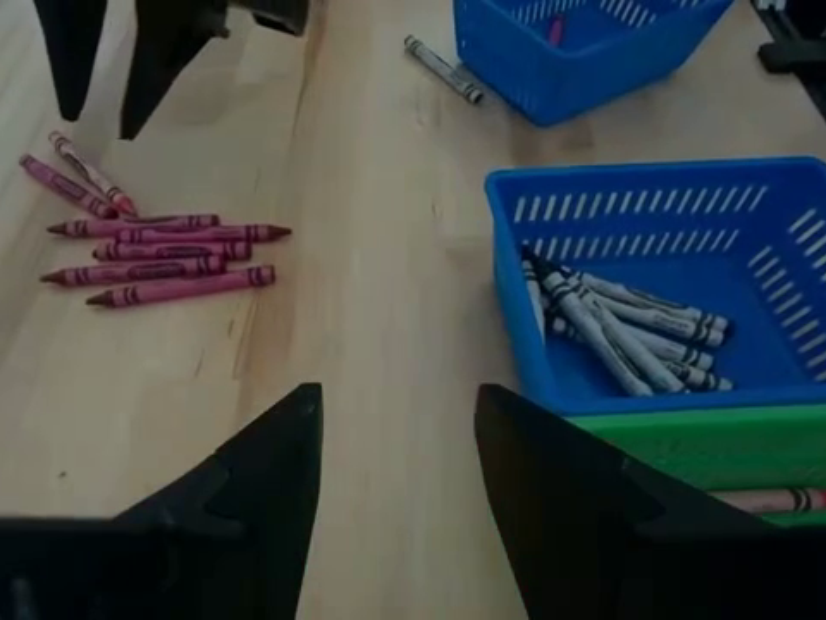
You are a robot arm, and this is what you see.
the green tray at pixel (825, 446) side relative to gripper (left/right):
right
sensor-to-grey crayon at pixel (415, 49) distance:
15 inches
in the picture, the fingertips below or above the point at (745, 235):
below
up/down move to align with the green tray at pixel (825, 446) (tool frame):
2 inches down
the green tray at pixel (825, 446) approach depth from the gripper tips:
3 inches
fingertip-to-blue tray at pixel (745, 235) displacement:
7 inches right / 0 inches up / 7 inches forward
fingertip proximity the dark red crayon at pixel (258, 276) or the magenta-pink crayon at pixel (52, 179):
the dark red crayon
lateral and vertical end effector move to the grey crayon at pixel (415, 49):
1 inch right / 4 inches up
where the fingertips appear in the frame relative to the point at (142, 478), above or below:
above
